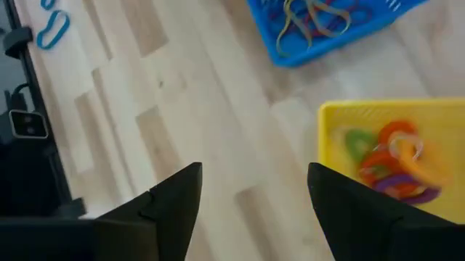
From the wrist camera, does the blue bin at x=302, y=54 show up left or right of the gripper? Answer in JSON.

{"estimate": "right"}

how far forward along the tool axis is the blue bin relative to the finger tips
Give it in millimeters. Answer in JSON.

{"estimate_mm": 141}

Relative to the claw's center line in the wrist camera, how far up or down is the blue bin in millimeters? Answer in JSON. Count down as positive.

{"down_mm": -46}

